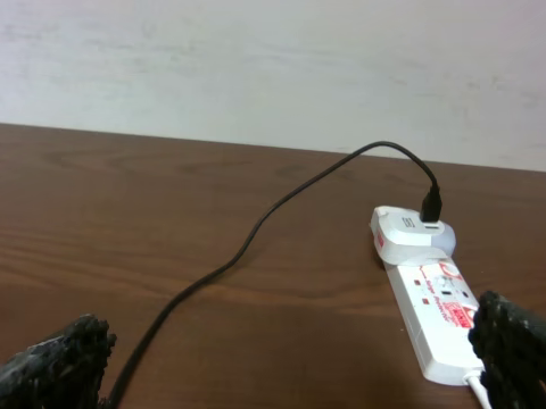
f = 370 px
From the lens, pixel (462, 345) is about 0.267 m away.
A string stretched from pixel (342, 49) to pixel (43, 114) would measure 0.492 m.
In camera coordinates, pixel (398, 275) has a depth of 0.337 m.
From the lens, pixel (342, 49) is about 0.540 m away.
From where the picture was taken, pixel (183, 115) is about 0.599 m away.
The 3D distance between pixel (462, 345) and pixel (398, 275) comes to 0.083 m.
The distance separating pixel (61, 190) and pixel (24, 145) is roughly 0.164 m.
